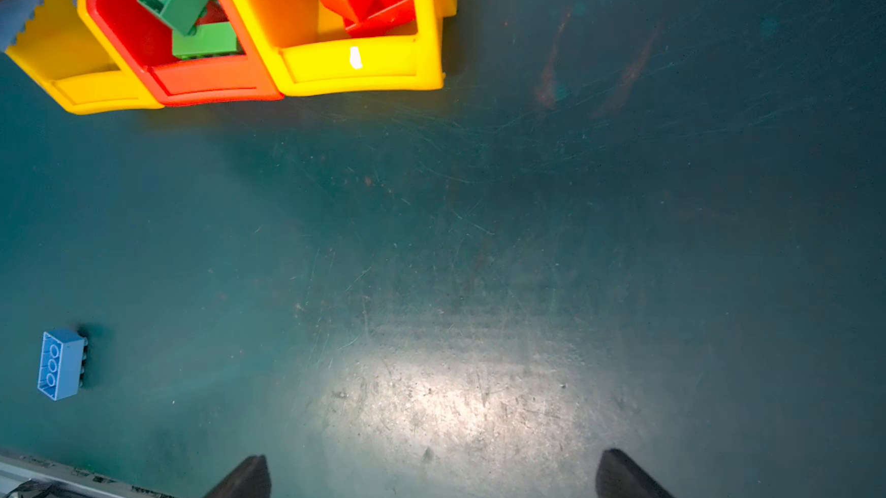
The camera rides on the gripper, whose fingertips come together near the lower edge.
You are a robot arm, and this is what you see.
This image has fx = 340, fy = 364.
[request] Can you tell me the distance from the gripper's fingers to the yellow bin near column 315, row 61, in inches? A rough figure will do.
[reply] Around 9 inches, I'd say.
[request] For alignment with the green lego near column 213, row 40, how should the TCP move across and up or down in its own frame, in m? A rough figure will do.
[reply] Move the gripper 0.15 metres to the left and 0.12 metres up.
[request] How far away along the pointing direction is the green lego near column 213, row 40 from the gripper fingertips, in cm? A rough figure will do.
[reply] Approximately 24 centimetres.
